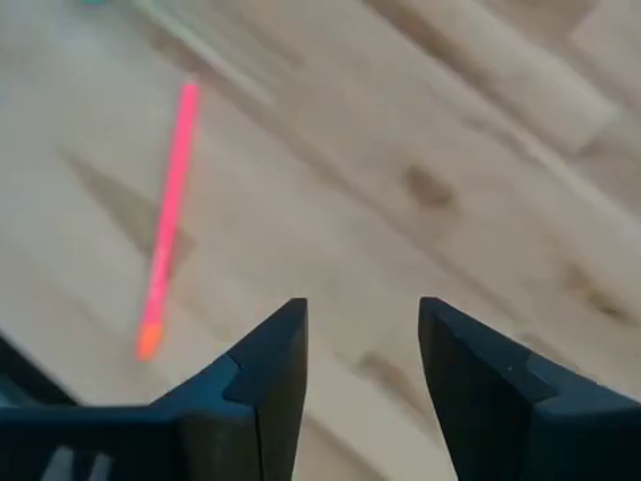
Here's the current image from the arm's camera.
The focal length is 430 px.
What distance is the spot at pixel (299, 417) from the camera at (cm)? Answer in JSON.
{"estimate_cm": 9}
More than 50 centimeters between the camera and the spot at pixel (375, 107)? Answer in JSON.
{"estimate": false}
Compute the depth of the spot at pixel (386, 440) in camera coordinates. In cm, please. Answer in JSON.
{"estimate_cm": 27}
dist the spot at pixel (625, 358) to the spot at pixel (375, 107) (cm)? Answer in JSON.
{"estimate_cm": 22}
